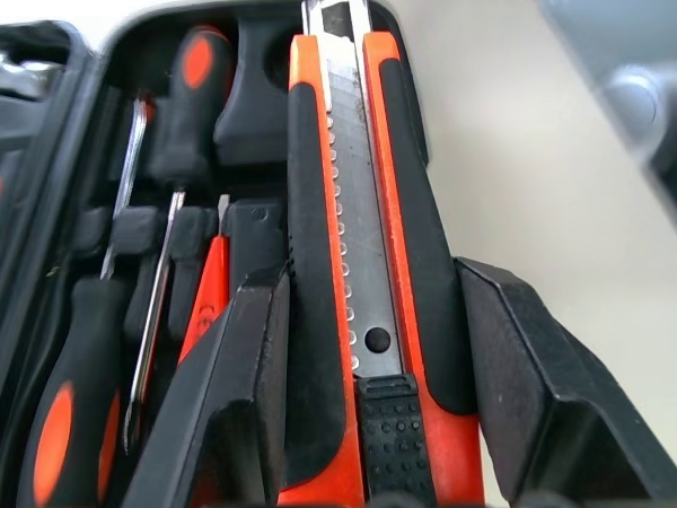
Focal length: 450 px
Between the utility knife at x=359, y=238 and the screwdrivers at x=70, y=432, the greater distance from the camera belongs to the screwdrivers.
From where the picture was taken, the point at x=522, y=317 is about 7 cm away.
Straight-line distance, the utility knife at x=359, y=238 to the screwdrivers at x=70, y=432: 11 cm.
The scene depth at the point at x=147, y=283 is 16 cm.
From where the picture was taken, the point at x=149, y=278 is about 16 cm away.
The point at x=165, y=316 appears at a camera distance of 16 cm.
